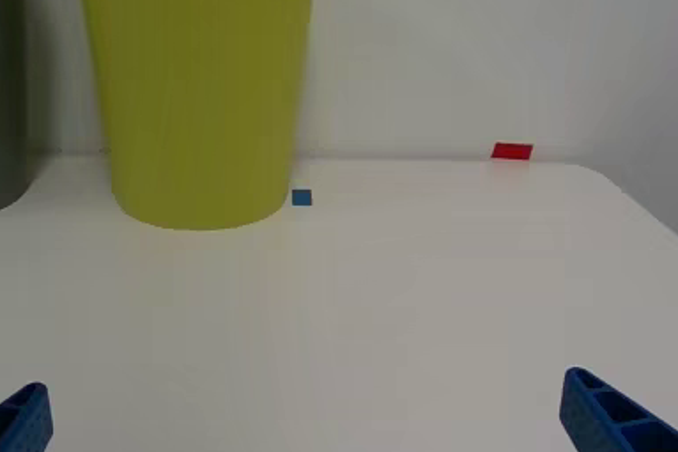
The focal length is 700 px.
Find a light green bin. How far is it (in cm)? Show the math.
Location: (202, 85)
Opposite edges: (96, 83), (303, 85)
Apparent span = sqrt((303 - 96)^2 + (85 - 83)^2) = 207 px
Physical span ≈ 17.1 cm
Depth = focal length * physical span / apparent span = 700 * 17.1 / 207 = 57.8 cm
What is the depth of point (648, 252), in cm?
58.7
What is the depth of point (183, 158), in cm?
55.4
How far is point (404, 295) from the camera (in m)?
0.506
